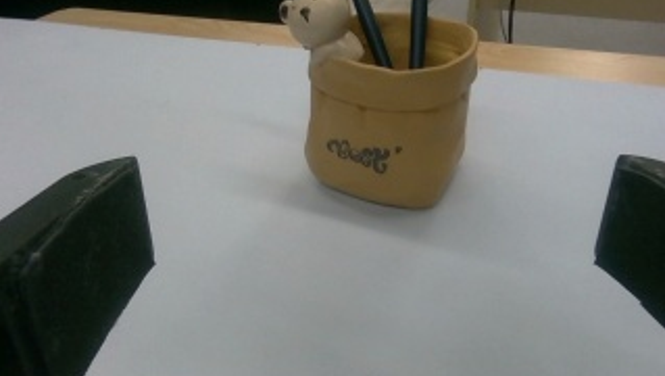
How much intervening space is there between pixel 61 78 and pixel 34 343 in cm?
41.7

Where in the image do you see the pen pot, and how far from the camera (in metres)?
[390, 115], 0.196 metres

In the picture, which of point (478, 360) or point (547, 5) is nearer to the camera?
point (478, 360)

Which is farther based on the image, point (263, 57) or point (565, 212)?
point (263, 57)

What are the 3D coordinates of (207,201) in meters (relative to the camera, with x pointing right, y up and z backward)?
(-0.069, -0.007, -0.250)

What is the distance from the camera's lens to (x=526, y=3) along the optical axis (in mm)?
1342

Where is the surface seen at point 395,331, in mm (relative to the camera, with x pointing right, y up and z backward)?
(24, -56, -177)

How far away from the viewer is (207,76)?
0.377 meters

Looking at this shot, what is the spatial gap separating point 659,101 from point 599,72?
82mm

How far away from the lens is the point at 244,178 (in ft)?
0.864

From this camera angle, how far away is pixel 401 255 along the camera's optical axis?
206mm

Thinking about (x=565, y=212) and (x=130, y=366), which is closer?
(x=130, y=366)

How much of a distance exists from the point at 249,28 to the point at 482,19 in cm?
116.4

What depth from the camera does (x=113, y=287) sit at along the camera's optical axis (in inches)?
2.98

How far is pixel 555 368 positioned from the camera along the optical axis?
0.517 feet

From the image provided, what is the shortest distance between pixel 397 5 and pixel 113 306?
8.780ft

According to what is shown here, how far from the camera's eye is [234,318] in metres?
0.189

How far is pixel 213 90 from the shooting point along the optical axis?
0.356 m
